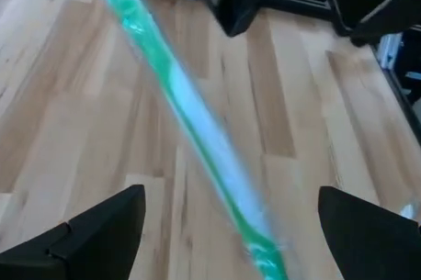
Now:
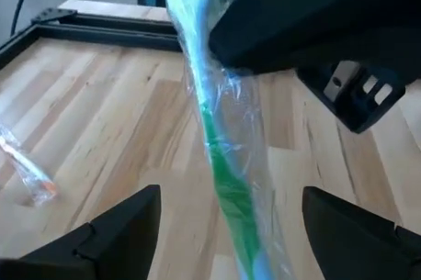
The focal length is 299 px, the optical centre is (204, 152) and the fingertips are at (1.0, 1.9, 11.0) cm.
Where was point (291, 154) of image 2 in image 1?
[205, 83]
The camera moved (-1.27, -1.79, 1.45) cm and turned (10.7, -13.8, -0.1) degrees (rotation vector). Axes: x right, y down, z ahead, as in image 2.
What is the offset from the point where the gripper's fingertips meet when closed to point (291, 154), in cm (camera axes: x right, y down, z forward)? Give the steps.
In image 1: (205, 83)
Lens distortion: small
Corrected for the turn = (205, 83) rotated by (-10.7, 13.8, 0.1) degrees = (278, 139)
Disparity in y = 139 − 154 = -15 px
Pixels from centre = 139 − 152 = -13 px
Depth = (focal length × move down − pixels from centre × move ahead) / disparity = (299 × (-1.79) − (-13) × 1.45) / (-15) = (-535.21 − (-18.85)) / (-15) = -516.36 / (-15) = 34.4 cm
Right of the camera = (x − centre x) × depth / focal length = (291 − 204) × 34.4 / 299 = 10.0 cm
Down from the camera = (y − centre y) × depth / focal length = (154 − 152) × 34.4 / 299 = 0.2 cm
From the fingertips = (right, down, depth) − fingertips = (10.0, 0.2, 34.4) − (1.0, 1.9, 11.0) = (9.0, -1.7, 23.4) cm
Would the fingertips close on that exact spot? no
